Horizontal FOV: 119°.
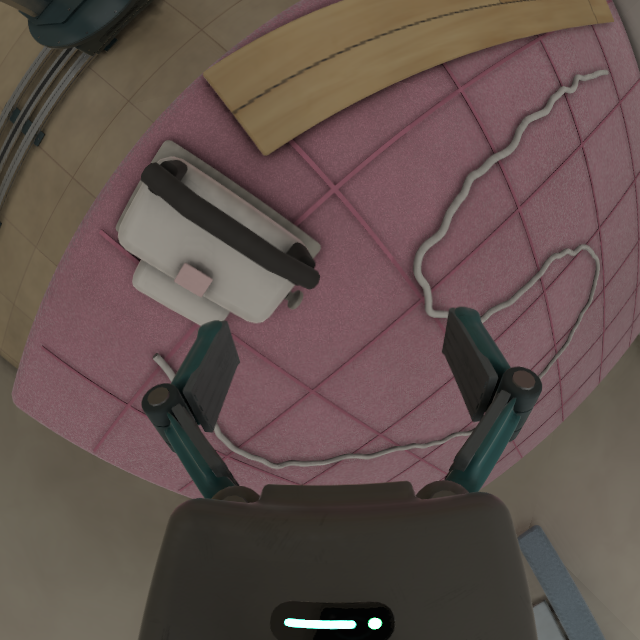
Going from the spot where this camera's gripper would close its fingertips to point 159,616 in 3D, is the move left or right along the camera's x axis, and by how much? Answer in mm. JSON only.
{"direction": "left", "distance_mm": 36}

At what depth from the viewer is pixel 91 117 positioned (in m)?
0.732

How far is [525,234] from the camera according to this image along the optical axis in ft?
1.523

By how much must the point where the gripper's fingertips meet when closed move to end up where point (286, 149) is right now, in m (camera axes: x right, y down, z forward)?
(-0.048, -0.209, 0.192)

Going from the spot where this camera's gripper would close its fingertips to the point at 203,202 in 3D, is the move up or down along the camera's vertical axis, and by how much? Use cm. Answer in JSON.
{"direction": "up", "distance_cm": 9.3}

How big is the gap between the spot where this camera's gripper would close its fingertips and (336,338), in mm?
349

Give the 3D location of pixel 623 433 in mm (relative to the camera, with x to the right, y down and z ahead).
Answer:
(1603, 599, 984)

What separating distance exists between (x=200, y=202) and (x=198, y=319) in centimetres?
18.9

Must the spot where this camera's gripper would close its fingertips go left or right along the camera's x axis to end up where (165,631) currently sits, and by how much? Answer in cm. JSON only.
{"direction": "left", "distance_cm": 3.4}

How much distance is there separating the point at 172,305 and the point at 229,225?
0.578ft

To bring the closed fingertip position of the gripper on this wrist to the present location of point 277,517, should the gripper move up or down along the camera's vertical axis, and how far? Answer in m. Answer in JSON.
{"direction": "down", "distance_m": 0.029}

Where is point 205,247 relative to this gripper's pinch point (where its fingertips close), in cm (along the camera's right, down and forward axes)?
(-12.6, -8.1, 16.1)

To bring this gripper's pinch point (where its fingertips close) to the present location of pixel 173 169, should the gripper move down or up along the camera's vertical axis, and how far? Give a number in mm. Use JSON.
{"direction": "up", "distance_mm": 128}

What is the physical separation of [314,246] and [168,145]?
0.220 m

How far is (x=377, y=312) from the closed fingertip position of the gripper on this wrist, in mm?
350

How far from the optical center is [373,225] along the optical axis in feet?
1.318

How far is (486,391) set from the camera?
92 millimetres

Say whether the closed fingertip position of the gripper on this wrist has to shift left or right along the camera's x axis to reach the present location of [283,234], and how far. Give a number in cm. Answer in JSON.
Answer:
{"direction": "left", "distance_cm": 4.7}

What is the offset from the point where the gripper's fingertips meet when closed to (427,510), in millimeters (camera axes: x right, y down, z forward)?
(11, 28, -89)

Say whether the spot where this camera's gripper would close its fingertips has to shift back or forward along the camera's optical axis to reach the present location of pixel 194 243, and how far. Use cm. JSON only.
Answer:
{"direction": "forward", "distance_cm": 15.6}
